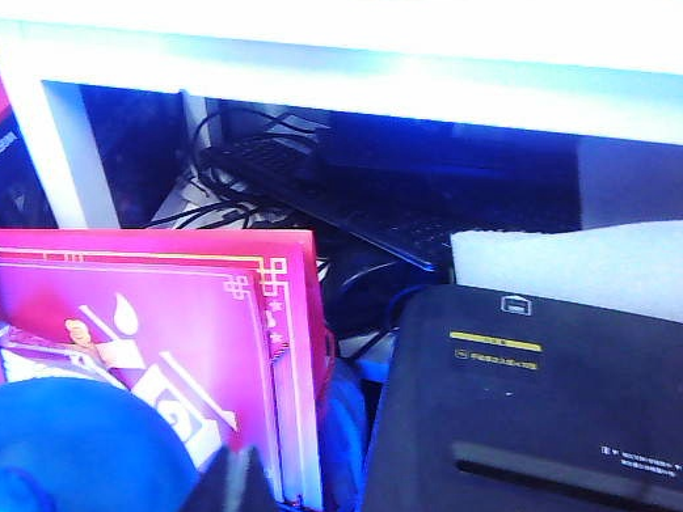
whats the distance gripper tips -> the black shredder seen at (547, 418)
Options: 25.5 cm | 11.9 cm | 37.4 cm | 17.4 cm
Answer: 37.4 cm
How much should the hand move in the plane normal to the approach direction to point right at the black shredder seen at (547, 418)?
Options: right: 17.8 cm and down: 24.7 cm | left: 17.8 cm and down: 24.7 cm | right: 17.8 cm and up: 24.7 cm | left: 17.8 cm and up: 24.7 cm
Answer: right: 17.8 cm and down: 24.7 cm
